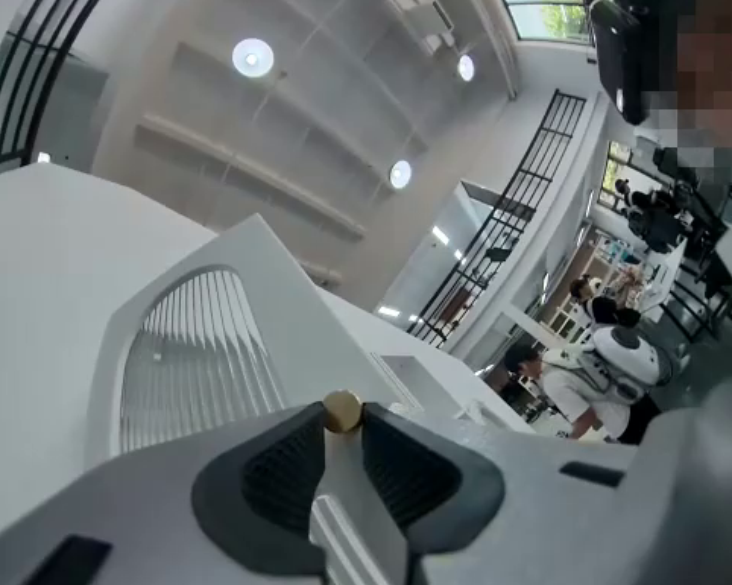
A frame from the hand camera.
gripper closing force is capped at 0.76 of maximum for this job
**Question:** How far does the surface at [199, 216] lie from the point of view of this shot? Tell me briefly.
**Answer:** Close to 3.63 meters.

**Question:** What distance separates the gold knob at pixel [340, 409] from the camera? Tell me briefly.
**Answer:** 0.10 meters from the camera.

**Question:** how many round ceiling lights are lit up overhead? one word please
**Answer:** three

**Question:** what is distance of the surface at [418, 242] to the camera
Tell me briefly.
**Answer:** Estimated at 5.70 meters.

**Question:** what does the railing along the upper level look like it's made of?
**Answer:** it looks like it's made of black-painted metal.

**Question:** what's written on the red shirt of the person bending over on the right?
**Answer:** the shirt is white, not red

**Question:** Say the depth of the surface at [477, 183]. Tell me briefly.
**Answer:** About 5.13 meters from the camera.

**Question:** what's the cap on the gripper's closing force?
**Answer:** it's capped at 0.76 of maximum.

